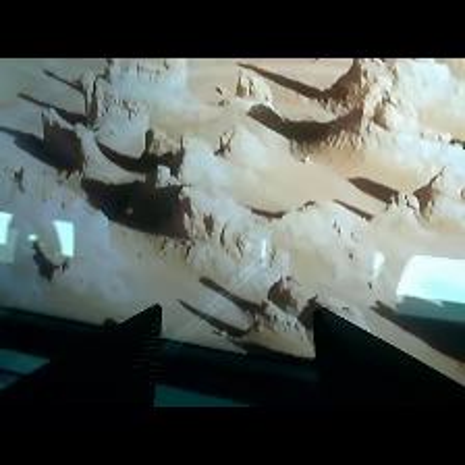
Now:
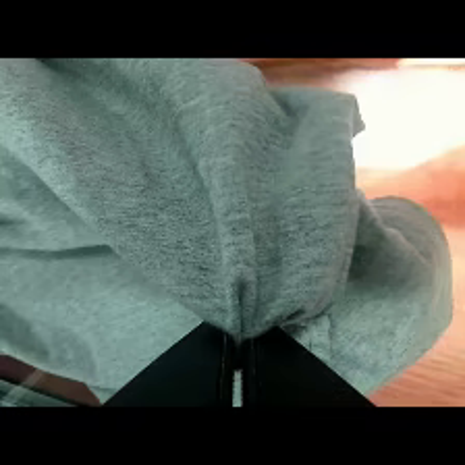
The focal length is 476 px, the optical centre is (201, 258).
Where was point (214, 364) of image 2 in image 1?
on the gripper
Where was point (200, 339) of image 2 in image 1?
on the gripper
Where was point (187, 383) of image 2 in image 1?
on the gripper
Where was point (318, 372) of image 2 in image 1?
on the gripper
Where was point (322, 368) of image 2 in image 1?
on the gripper
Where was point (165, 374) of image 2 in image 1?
on the gripper
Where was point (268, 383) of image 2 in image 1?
on the gripper
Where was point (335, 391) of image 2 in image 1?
on the gripper
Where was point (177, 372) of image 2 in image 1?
on the gripper
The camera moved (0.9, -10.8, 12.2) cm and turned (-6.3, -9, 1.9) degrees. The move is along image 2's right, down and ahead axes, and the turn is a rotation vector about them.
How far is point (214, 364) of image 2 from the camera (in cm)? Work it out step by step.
Same point in image 1: it moves with the camera, so can't triangulate
Estimated depth ≈ 11.6 cm
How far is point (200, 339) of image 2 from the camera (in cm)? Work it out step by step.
Same point in image 1: it moves with the camera, so can't triangulate
Estimated depth ≈ 13.1 cm
